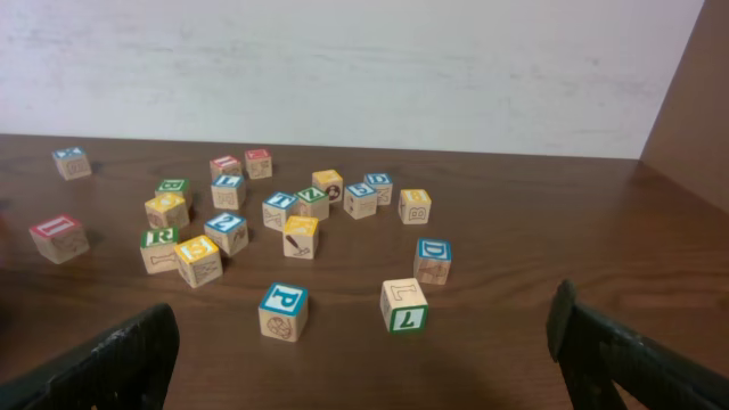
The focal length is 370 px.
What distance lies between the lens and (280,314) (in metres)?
0.27

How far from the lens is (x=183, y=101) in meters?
0.57

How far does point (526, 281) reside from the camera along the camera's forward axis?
363mm

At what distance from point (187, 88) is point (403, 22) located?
0.34m

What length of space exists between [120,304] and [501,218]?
0.41m

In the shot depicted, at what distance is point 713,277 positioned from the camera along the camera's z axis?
387mm

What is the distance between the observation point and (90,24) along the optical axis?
511 mm

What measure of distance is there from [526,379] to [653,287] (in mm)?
202

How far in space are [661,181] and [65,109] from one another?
37.28 inches

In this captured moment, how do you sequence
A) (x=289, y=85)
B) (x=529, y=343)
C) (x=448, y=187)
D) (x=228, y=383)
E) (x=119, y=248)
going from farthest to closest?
(x=289, y=85) > (x=448, y=187) > (x=119, y=248) > (x=529, y=343) > (x=228, y=383)

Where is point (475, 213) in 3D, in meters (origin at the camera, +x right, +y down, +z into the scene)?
(0.145, 0.013, 0.469)

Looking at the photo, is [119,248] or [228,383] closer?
[228,383]

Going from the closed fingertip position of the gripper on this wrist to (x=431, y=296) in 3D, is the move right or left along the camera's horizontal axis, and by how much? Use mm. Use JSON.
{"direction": "right", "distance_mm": 64}

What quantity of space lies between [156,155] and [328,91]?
0.28 m

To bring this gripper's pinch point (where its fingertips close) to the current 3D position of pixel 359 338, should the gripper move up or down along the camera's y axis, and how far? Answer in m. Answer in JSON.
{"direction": "down", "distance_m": 0.072}

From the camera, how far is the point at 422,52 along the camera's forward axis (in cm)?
55.9

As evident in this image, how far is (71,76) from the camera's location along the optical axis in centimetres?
54.3

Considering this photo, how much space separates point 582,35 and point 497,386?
1.793 feet

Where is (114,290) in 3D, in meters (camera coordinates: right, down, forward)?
(-0.215, 0.077, 0.320)

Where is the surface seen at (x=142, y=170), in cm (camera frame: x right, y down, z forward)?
(-30.5, -4.6, 51.5)

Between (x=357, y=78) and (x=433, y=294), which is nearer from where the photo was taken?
(x=433, y=294)

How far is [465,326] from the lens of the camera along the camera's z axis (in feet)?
1.01

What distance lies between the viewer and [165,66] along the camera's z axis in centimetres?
54.4

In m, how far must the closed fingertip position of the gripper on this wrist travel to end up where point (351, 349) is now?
0.20

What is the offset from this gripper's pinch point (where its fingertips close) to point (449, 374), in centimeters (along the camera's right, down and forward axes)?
(6.5, 9.0, 17.5)

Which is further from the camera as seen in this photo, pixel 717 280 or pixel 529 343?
pixel 717 280

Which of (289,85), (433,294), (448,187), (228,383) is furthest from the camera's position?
(289,85)
